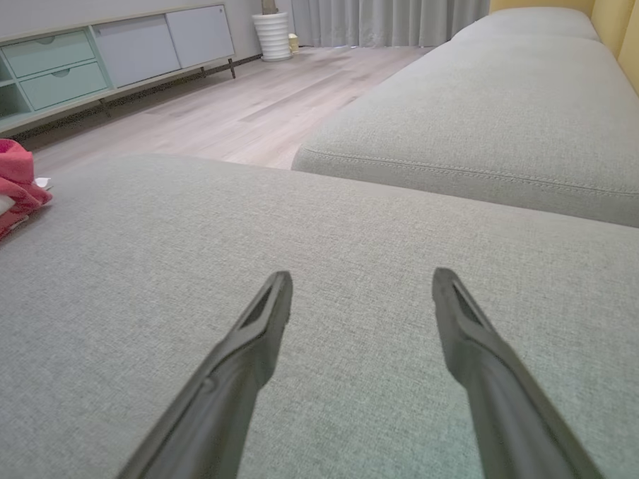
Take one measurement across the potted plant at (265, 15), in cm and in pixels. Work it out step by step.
Real size ≈ 31.1 cm
Opposite edges: (252, 17), (287, 14)
Size in the image = √((287 − 252)² + (17 − 14)²) = 35 px
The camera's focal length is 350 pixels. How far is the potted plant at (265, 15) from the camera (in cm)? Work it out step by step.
Distance = focal length × real size ÷ size in the image = 350 × 31.1 ÷ 35 = 311.0 cm
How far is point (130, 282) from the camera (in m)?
0.242
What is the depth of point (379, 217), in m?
0.295
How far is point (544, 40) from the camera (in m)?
1.014
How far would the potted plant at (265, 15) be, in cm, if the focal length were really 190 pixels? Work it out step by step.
Distance = focal length × real size ÷ size in the image = 190 × 31.1 ÷ 35 = 168.8 cm
